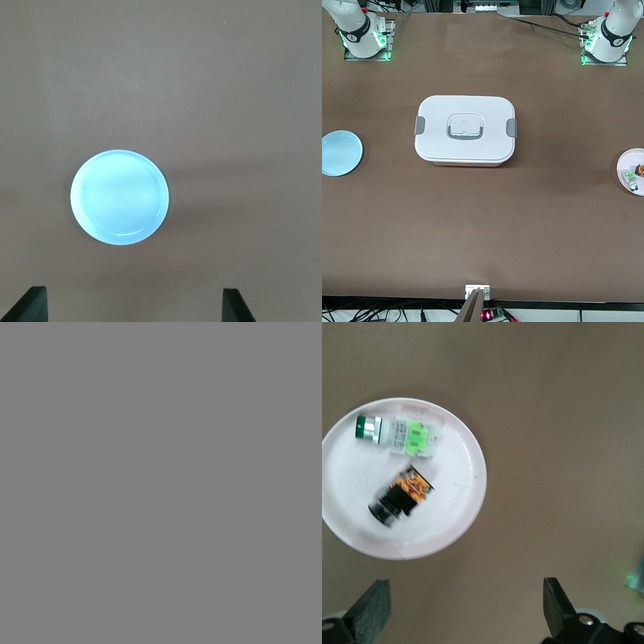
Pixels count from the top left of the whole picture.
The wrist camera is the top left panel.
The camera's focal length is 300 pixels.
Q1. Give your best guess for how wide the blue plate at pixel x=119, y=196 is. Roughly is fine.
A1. 19 cm.

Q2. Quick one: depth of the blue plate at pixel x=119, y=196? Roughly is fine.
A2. 58 cm.

